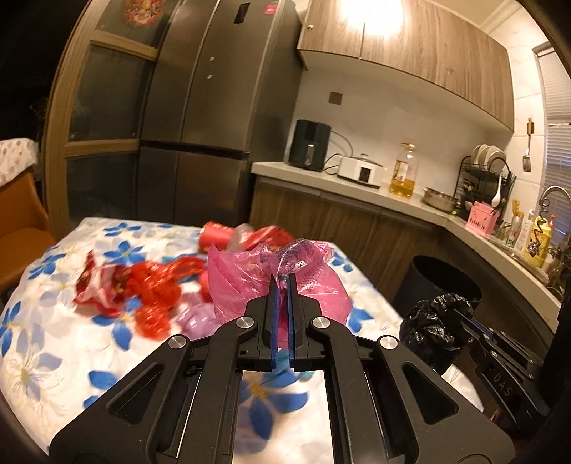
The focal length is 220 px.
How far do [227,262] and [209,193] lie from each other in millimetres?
893

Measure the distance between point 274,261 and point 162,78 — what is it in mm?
1283

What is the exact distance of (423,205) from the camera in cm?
103.7

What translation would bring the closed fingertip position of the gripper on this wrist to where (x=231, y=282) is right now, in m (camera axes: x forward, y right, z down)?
(0.003, -0.033, 0.000)

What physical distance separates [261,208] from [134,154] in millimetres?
880

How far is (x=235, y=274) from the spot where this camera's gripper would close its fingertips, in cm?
3.1

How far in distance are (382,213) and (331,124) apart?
0.785 meters

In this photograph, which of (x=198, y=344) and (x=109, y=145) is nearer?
(x=198, y=344)

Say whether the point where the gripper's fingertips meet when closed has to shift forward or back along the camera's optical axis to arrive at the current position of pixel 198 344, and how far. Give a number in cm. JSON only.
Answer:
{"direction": "back", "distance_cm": 5.8}

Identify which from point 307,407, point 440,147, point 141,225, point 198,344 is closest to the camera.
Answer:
point 198,344

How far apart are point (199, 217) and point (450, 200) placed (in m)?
1.459

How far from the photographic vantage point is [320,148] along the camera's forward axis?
1220mm

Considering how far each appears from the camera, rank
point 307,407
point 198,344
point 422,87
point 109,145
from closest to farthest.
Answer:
point 198,344 < point 307,407 < point 109,145 < point 422,87

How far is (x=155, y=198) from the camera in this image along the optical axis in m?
1.060

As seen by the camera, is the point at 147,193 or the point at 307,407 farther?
the point at 147,193

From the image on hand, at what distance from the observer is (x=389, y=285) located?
1010 millimetres

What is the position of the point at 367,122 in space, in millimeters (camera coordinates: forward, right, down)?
(1287, 577, -714)

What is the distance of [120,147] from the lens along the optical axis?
0.908m

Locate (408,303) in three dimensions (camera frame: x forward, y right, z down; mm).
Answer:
(404, 278, 168)

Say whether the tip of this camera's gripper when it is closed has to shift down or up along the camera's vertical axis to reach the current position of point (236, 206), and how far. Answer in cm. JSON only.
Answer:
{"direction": "up", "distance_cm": 12.9}

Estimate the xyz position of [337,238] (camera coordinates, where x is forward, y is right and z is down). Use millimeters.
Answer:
(1008, 255, 54)

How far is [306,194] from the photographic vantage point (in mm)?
987

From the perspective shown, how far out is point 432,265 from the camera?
503 millimetres

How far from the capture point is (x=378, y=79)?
1.079m

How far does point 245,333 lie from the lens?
2.95 inches

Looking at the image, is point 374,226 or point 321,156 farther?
point 321,156

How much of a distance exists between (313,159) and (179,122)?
0.758 meters
